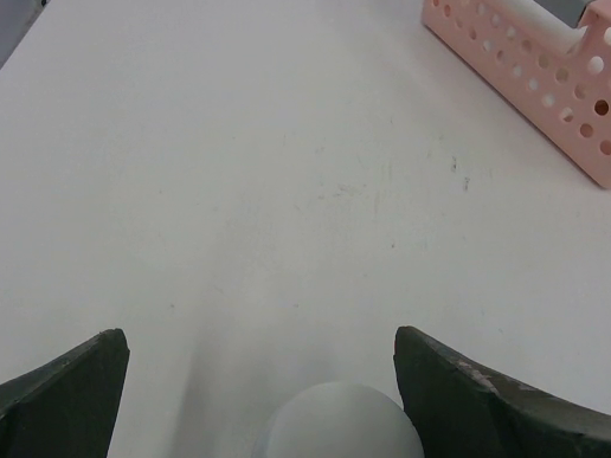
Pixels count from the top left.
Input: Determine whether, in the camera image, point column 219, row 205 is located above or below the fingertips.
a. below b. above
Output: b
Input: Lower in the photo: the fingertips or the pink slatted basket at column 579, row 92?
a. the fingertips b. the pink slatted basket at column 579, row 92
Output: a
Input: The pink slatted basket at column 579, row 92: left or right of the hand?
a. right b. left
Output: a
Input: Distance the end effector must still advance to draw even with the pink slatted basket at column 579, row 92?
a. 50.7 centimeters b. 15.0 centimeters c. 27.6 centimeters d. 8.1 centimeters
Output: b
